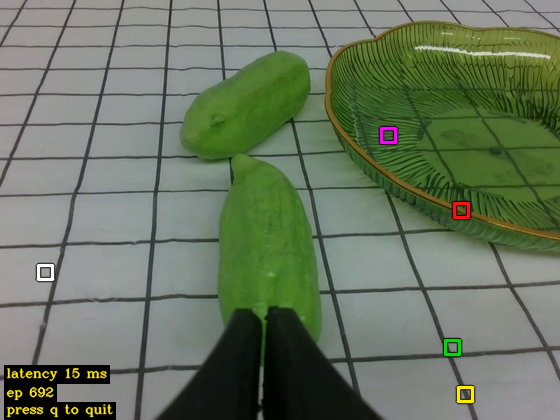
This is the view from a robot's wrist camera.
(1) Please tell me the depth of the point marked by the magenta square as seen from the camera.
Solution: 383mm
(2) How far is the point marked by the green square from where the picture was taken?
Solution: 263mm
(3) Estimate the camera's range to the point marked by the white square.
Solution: 272mm
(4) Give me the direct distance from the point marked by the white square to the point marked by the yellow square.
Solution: 215mm
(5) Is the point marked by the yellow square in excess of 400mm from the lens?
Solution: Nope
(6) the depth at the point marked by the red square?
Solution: 274mm
